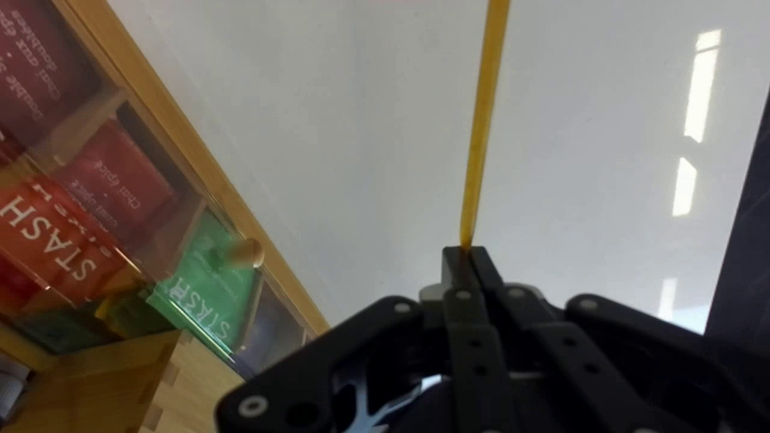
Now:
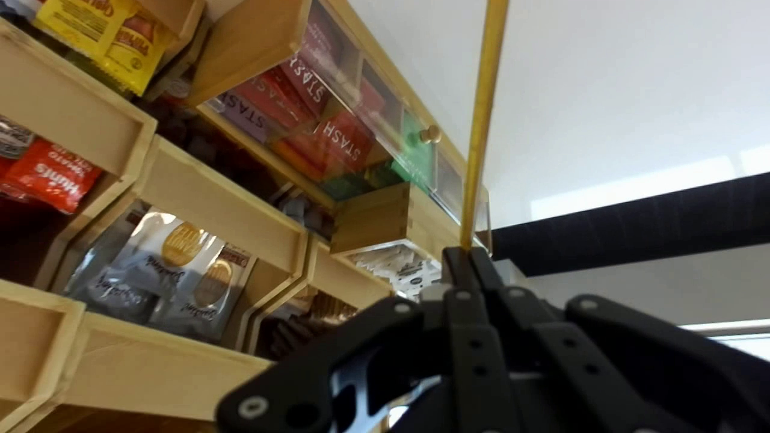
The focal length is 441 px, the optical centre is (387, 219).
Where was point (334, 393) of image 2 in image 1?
on the gripper
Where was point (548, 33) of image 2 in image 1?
[434, 125]
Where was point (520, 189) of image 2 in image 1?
hidden
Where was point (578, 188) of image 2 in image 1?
hidden
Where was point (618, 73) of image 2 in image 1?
[523, 201]
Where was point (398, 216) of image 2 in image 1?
[136, 401]
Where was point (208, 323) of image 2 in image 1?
out of view
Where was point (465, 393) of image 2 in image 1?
on the gripper
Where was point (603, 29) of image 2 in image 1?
[507, 132]
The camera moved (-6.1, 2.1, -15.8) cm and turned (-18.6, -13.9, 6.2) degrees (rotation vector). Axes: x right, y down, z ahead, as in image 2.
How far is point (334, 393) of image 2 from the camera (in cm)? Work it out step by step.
Match in image 1: it moves with the camera, so can't triangulate
Depth by eye ≈ 9.4 cm
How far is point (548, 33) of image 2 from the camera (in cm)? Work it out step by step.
Match in image 1: (434, 125)
Lens distortion: small
With the camera's turn undone = (434, 125) rotated by (18.6, 13.9, -6.2) degrees = (542, -67)
Disparity in y = -67 - 33 = -100 px
Pixels from centre = -67 - 219 = -286 px
Depth = (focal length × move down - pixels from centre × move ahead) / disparity = (441 × 2.1 - (-286) × (-15.8)) / (-100) = (926.1 - 4518.8) / (-100) = -3592.7 / (-100) = 35.9 cm
